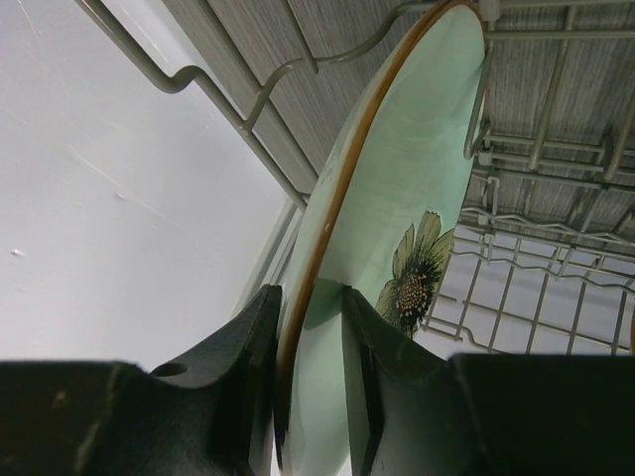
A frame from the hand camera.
What's the z-distance of the point at (342, 448) from the camera? Measure in mm. Answer: 175 mm
Which is the closer of the two, the point at (277, 306) or the point at (576, 119)? Answer: The point at (277, 306)
If I'm looking through this camera, how far away is the point at (581, 315)? Measure in mm. Answer: 330 mm
Depth check: is the point at (208, 298) in front of the point at (96, 31) from the camera's point of view? Reply YES or NO. Answer: NO
Estimate, in the real 3D scene, the distance from the point at (576, 119) to the point at (96, 31). Measure in mm. Answer: 287 mm
How far does the point at (261, 257) lie from the point of view of this shot? Measure in mm. Answer: 464 mm
Next, the distance between the point at (342, 448) and the point at (581, 315). Measure in mm. Answer: 267 mm
